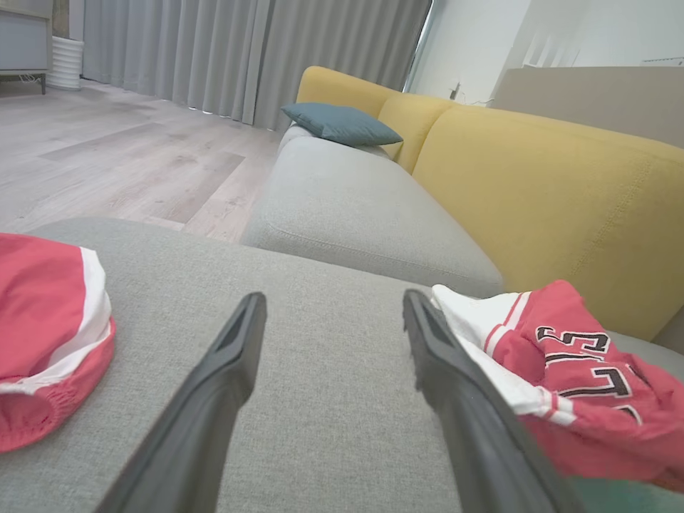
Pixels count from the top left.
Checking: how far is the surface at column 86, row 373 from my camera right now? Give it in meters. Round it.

The camera is 0.2m from the surface at column 86, row 373.

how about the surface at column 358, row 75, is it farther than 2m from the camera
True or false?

True.

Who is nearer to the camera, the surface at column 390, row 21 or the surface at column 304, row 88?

Pretty sure it's the surface at column 304, row 88.

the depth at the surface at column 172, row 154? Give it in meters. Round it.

Somewhere near 1.9m.

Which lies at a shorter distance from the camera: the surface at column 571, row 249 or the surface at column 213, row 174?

It's the surface at column 571, row 249.

